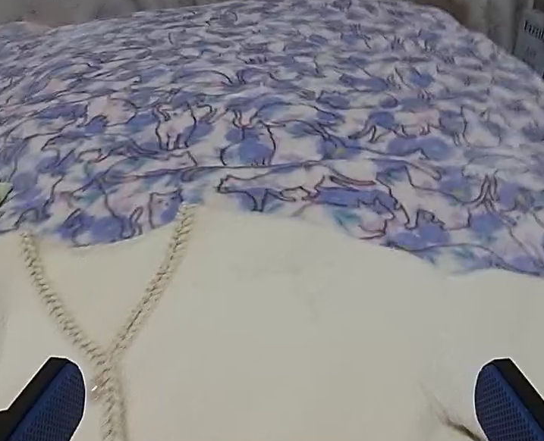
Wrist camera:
> Point to a purple-blue cat-print cover. It may not be in the frame, in which case answer 'unknown'.
x=314, y=111
> What distance is the spot at pixel x=98, y=15 from the camera at?
~46.5in
> how far between the cream knitted cardigan at x=278, y=361 and the spot at pixel x=36, y=90
It may not be in the frame, in which case answer 'unknown'.
~26.6in
